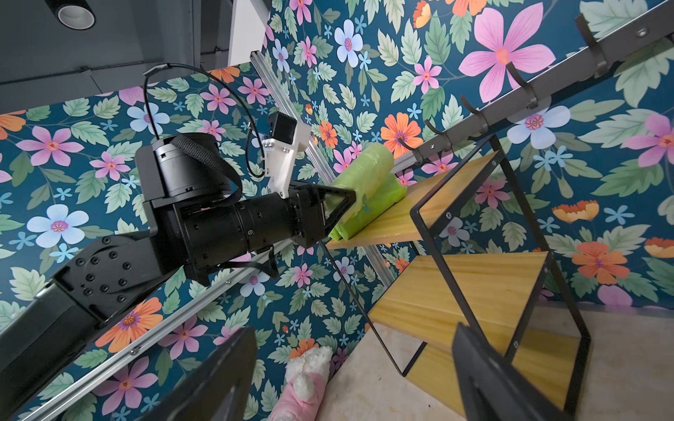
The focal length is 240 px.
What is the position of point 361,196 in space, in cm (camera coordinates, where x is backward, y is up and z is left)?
(-34.6, 1.2, -2.0)

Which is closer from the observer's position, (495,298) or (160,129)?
(495,298)

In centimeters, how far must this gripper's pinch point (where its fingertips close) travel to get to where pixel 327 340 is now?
76.1

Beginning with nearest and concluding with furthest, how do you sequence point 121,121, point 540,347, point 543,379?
point 543,379
point 540,347
point 121,121

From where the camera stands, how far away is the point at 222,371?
7.4cm

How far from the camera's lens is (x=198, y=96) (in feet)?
2.314

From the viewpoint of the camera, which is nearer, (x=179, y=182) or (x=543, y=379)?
(x=179, y=182)

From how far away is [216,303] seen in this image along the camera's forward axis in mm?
626

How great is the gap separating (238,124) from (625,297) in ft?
3.258

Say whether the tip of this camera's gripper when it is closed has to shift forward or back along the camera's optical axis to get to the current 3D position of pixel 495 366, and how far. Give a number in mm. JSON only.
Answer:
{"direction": "back", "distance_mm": 25}

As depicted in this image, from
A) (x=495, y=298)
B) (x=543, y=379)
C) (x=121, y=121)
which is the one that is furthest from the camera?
(x=121, y=121)

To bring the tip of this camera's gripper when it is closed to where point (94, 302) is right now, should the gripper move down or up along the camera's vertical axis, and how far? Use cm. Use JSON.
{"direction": "down", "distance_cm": 2.2}

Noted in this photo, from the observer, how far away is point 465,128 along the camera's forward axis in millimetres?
454

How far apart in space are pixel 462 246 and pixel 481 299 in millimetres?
286

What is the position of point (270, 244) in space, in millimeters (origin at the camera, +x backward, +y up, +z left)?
(-245, -39, 81)

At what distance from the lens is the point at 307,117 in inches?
31.33

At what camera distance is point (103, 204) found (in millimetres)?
538

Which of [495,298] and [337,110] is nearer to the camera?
[495,298]

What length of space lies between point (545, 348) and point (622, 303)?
170mm

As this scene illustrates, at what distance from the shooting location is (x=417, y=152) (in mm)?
543

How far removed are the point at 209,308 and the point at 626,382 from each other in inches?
31.75

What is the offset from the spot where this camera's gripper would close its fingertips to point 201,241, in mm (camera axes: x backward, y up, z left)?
(-110, 21, 129)

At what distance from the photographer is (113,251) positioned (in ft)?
0.626

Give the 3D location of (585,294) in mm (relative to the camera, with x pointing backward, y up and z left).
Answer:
(-467, -166, -471)

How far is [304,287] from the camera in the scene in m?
0.759

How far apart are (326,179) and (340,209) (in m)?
0.578

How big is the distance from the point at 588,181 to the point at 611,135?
0.240 ft
